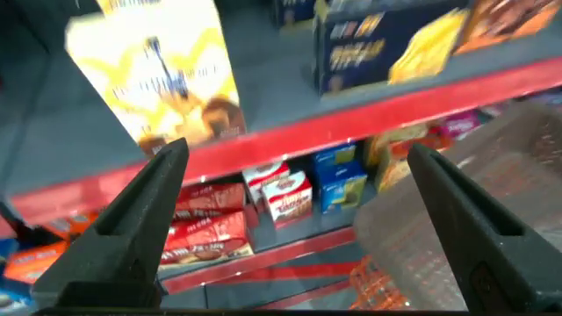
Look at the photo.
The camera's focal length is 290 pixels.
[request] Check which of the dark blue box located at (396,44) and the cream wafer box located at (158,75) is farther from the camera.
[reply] The dark blue box.
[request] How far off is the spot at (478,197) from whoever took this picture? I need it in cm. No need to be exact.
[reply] 9 centimetres or so.
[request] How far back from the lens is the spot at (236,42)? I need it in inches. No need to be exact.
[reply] Roughly 17 inches.
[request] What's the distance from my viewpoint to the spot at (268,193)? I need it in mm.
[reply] 601 millimetres from the camera.
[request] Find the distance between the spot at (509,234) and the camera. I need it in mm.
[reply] 79 millimetres from the camera.
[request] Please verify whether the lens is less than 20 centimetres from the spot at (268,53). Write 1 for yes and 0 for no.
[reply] 0
